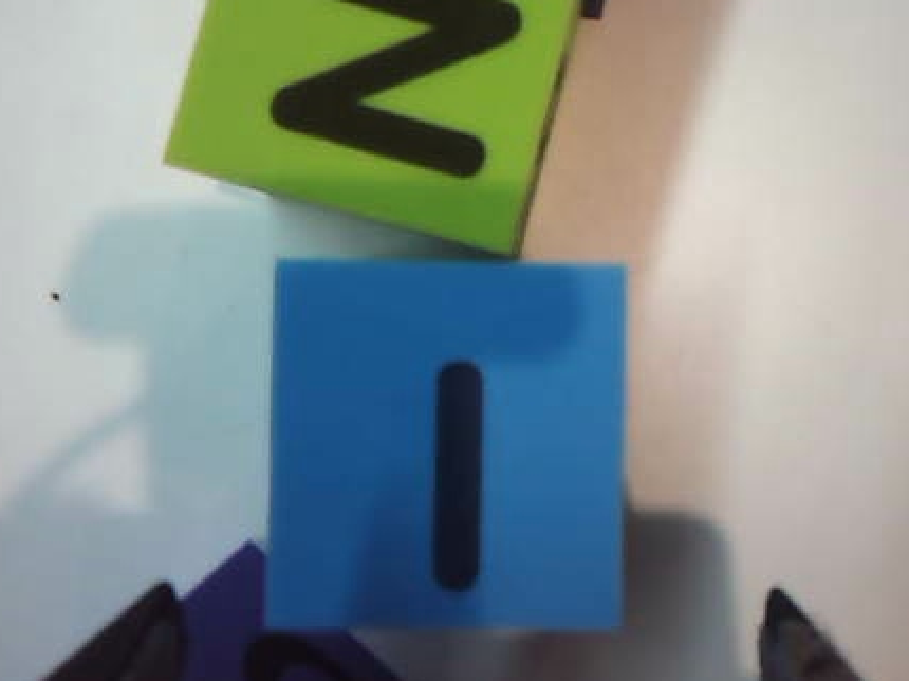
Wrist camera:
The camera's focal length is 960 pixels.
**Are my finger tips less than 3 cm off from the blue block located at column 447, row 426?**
no

